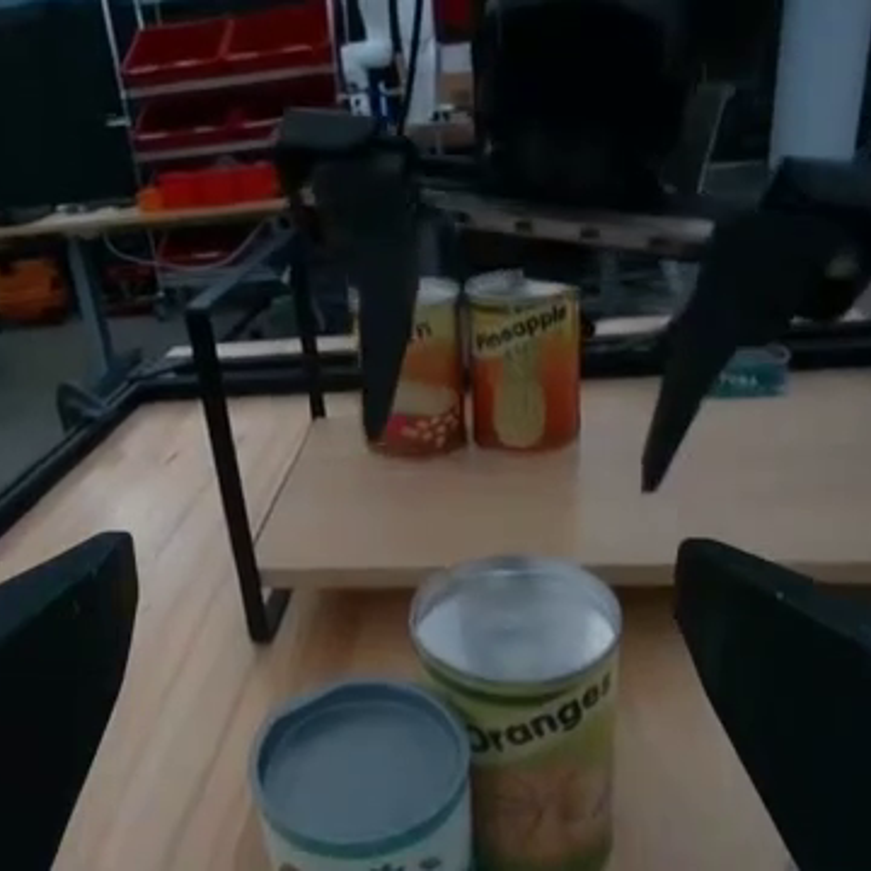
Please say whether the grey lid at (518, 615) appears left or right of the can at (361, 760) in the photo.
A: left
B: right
B

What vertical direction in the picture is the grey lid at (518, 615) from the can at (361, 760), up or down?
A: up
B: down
A

